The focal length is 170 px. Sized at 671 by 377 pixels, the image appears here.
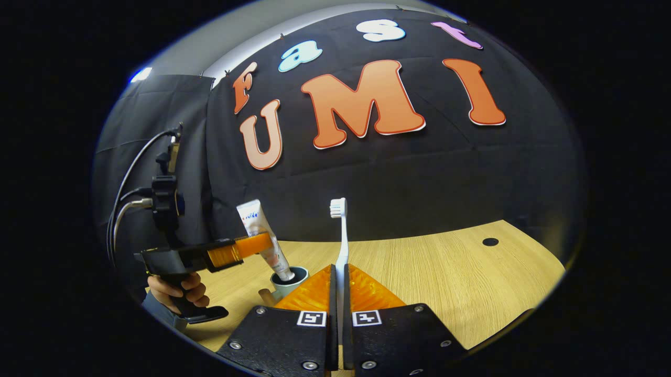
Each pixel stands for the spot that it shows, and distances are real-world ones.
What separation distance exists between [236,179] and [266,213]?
0.941ft

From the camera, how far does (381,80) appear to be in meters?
0.400

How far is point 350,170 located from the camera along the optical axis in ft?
1.764

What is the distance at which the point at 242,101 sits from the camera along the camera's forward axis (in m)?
0.667

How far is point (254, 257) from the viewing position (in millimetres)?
553

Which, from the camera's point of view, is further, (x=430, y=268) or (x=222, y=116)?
(x=222, y=116)

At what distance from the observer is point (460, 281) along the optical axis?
0.238 m

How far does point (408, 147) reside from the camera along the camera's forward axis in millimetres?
448

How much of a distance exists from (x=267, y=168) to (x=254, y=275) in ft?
1.598

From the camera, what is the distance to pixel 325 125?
51.8 centimetres

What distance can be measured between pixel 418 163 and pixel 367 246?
0.355 metres

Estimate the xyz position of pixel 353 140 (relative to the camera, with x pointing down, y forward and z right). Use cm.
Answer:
(-18.8, 50.2, 4.6)

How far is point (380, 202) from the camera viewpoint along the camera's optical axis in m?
0.535

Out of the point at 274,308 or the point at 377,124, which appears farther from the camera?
the point at 377,124

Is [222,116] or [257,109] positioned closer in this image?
[257,109]

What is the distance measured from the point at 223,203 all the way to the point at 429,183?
0.987 m

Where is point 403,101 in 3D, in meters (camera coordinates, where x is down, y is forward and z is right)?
(-0.308, 0.400, 0.194)
